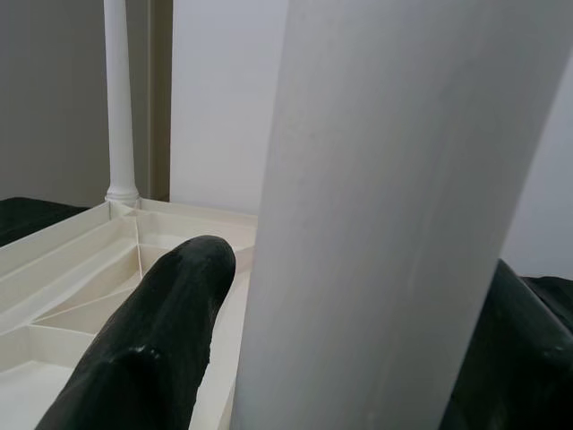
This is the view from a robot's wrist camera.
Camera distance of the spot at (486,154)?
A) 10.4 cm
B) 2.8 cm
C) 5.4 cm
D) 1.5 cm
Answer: C
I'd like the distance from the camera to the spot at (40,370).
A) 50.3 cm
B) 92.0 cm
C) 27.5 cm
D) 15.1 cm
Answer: C
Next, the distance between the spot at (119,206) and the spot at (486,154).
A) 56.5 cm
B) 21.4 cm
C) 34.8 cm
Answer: A
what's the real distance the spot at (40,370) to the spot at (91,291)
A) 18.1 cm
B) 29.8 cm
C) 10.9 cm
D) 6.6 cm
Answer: C
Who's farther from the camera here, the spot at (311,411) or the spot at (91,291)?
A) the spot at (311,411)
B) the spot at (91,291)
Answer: B
